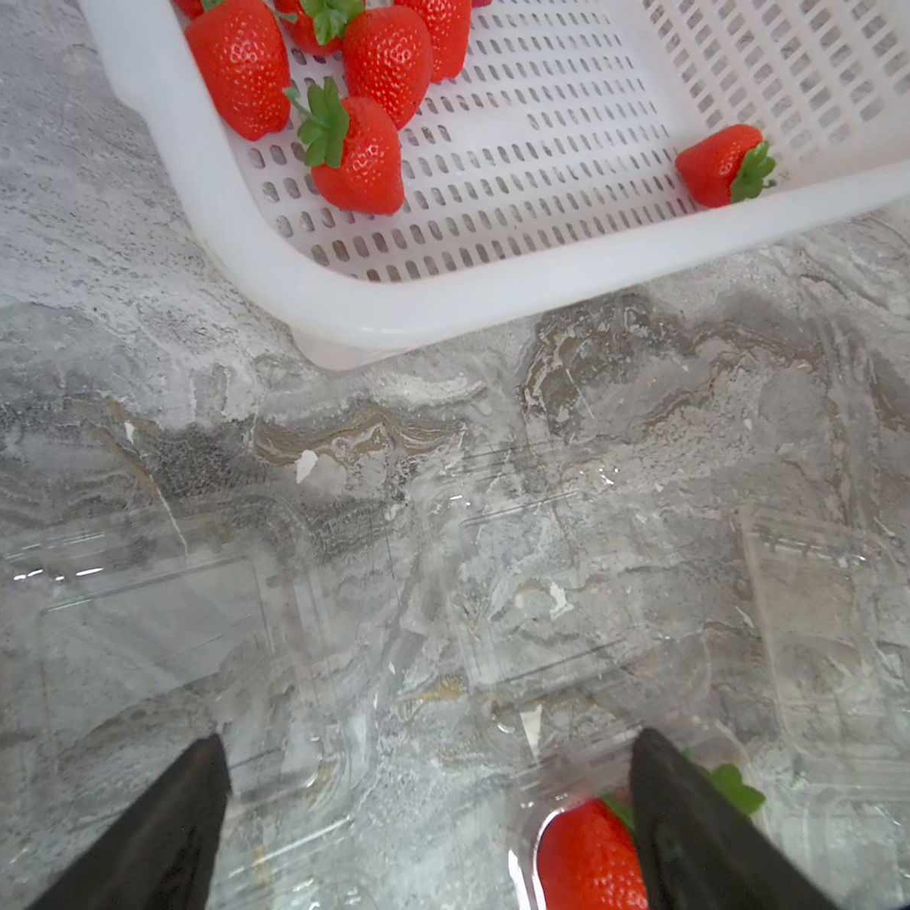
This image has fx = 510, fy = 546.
- Fingertips to the white basket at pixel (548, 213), what's the distance? Tell me briefly.
- Approximately 24.0cm.
